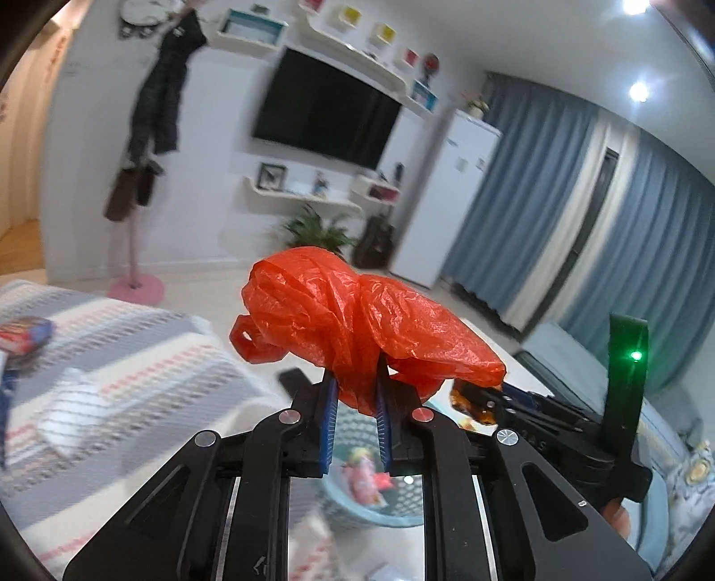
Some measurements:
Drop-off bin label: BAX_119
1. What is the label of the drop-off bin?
The drop-off bin is labelled BAX_119.
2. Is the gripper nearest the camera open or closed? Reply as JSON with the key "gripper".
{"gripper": "closed"}
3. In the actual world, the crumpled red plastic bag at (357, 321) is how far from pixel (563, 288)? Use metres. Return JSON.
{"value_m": 2.69}
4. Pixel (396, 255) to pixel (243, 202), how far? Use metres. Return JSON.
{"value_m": 1.51}
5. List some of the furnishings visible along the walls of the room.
Television, shelves, potted plant, tall white cabinet, curtains
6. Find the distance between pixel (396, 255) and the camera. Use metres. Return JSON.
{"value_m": 2.61}
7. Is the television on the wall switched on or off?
Off, with a dark screen
